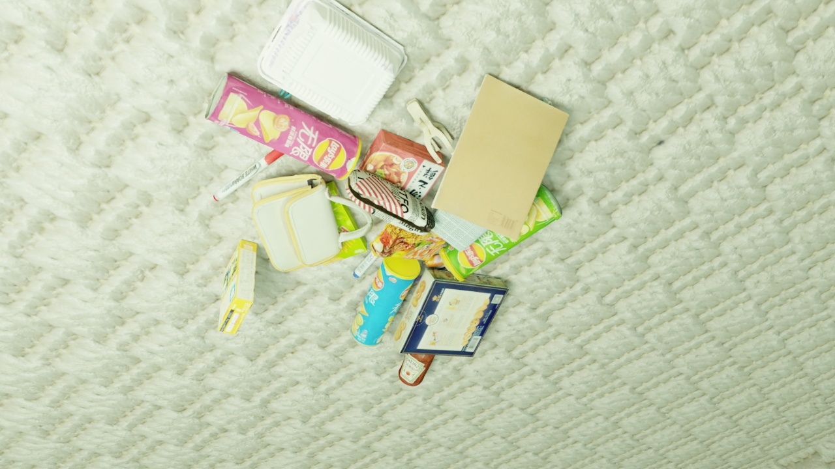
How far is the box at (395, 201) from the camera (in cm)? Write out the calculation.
Opposite edges: (346, 178), (434, 226)
Physical size across the view ≈ 15.3 cm
Size in the image = sqrt((434 - 346)^2 + (226 - 178)^2) = 100 px
Focal length ≈ 600 px
Depth = focal length * physical size / size in the image = 600 * 15.3 / 100 = 91.8 cm
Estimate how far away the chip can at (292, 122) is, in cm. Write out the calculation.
Opposite edges: (213, 94), (358, 160)
Physical size across the view ≈ 22.5 cm
Size in the image = sqrt((358 - 213)^2 + (160 - 94)^2) = 159 px
Depth = focal length * physical size / size in the image = 600 * 22.5 / 159 = 84.9 cm
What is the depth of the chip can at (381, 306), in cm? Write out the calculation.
Opposite edges: (407, 258), (362, 344)
Physical size across the view ≈ 18.5 cm
Size in the image = sqrt((407 - 362)^2 + (344 - 258)^2) = 97 px
Depth = focal length * physical size / size in the image = 600 * 18.5 / 97 = 114.4 cm
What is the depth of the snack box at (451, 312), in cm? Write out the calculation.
Opposite edges: (398, 350), (506, 284)
Physical size across the view ≈ 24.8 cm
Size in the image = sqrt((506 - 398)^2 + (350 - 284)^2) = 127 px
Depth = focal length * physical size / size in the image = 600 * 24.8 / 127 = 117.2 cm
